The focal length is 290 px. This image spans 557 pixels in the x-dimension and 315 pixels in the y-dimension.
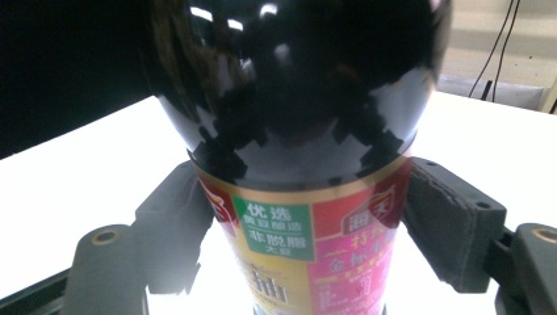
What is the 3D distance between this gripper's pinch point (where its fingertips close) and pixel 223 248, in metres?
0.123

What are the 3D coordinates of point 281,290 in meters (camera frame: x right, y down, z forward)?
(0.001, 0.032, 0.069)

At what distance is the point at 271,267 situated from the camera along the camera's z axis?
0.065 m

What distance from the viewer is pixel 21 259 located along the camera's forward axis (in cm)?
22.5

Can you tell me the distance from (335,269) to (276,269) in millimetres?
13

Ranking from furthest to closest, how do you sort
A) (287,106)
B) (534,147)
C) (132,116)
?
1. (132,116)
2. (534,147)
3. (287,106)

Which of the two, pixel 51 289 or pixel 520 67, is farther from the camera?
pixel 520 67

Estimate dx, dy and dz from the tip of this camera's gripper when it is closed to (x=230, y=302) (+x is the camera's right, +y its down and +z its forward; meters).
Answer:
(-0.038, 0.083, 0.063)

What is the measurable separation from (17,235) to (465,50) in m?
1.465

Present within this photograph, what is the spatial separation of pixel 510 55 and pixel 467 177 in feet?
4.005

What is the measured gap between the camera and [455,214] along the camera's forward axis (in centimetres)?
7.0

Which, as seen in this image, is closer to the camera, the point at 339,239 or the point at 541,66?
the point at 339,239

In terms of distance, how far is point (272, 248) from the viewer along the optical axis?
0.200 feet

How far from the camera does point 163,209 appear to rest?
0.067 metres

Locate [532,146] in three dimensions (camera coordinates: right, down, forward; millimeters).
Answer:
(251, -11, 280)

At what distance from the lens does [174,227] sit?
0.066m

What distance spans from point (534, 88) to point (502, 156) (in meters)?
1.276

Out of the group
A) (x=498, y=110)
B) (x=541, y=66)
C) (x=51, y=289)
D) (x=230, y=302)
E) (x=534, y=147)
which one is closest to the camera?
(x=51, y=289)

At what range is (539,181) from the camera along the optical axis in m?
0.217

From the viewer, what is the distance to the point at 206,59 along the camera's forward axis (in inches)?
2.00

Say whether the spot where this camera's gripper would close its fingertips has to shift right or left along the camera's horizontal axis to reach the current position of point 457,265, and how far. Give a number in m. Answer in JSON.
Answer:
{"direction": "right", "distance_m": 0.036}

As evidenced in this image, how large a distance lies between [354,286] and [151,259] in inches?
1.88

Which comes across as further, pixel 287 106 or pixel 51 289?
pixel 51 289

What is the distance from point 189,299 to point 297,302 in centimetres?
13.7

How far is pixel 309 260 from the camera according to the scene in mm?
61

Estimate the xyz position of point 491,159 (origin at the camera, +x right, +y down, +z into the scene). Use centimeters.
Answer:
(18.3, 0.2, 24.2)

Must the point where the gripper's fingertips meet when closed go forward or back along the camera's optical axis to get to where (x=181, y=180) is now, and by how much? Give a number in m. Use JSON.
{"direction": "back", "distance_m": 0.032}
